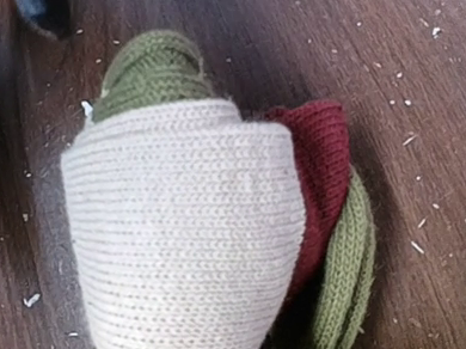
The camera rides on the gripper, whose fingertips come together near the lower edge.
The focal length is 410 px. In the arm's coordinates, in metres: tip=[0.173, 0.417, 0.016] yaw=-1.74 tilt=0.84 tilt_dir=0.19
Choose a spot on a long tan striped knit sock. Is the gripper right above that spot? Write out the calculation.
Long tan striped knit sock: pixel (186, 206)
Going straight down, the gripper lands at: (207, 334)
Error right in the image ≈ 0.015 m, after correcting for the viewing angle (in raw pixels, the point is left of the landing spot)
Error up in the image ≈ 0.029 m
Image right, in the arm's axes = (cos(yaw), sin(yaw)) = (cos(-1.74), sin(-1.74)) = (-0.168, -0.986)
Image up, in the arm's axes = (-sin(yaw), cos(yaw)) = (0.986, -0.168)
Move = error right * image right + error up * image up = 0.015 * (-0.168, -0.986) + 0.029 * (0.986, -0.168) = (0.026, -0.020) m
New position = tip + move = (0.173, 0.417) + (0.026, -0.020) = (0.199, 0.397) m
Distance to move = sqrt(0.026^2 + (-0.020)^2) = 0.033 m
Lined up (within 0.02 m)? 0.033 >= 0.02, so no
